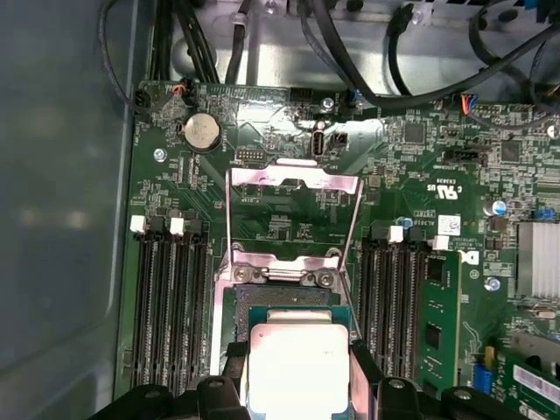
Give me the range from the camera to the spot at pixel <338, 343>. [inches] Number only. 5.8
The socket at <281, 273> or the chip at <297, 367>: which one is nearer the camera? chip
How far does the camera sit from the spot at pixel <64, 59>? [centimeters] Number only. 13.5
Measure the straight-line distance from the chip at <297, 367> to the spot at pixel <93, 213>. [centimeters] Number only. 11.8
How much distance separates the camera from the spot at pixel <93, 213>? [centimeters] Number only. 16.5
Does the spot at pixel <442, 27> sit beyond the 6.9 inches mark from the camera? Yes
